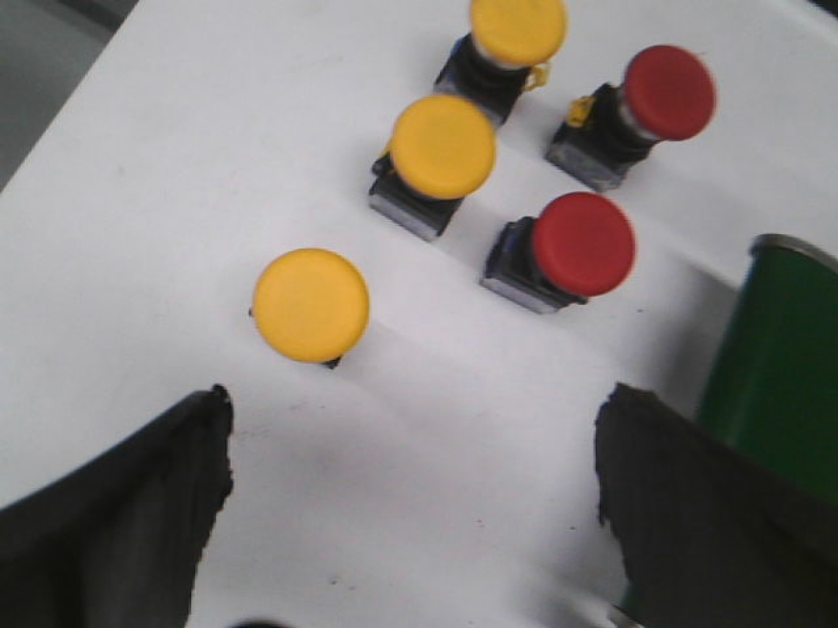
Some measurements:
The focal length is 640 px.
Would it be a mistake to describe the yellow button at pixel (309,310) as being to the left of the red button at pixel (583,236) in this photo? Return JSON.
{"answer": "no"}
A curtain drawn across the picture starting from the right side would cover which first, the red button at pixel (583,236) or the yellow button at pixel (309,310)? Return JSON.
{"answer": "the red button"}
